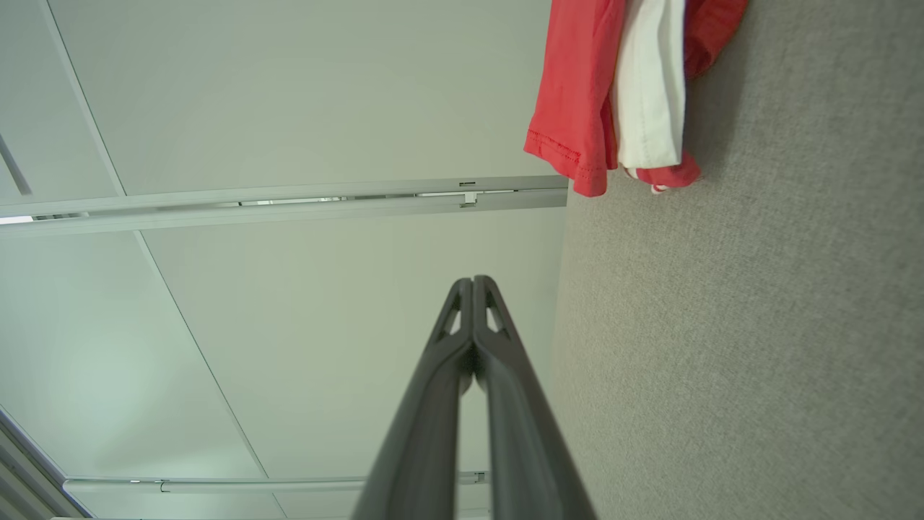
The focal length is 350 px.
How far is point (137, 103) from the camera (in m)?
0.51
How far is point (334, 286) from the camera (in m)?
0.59
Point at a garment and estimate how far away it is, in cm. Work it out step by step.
Pixel: (650, 85)
Edge pixels: (613, 84), (684, 84)
Apparent size = 684 - 613 = 71 px
Actual size ≈ 3.1 cm
Depth = focal length × actual size / apparent size = 350 × 3.1 / 71 = 15.3 cm
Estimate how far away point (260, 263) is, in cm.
60.3
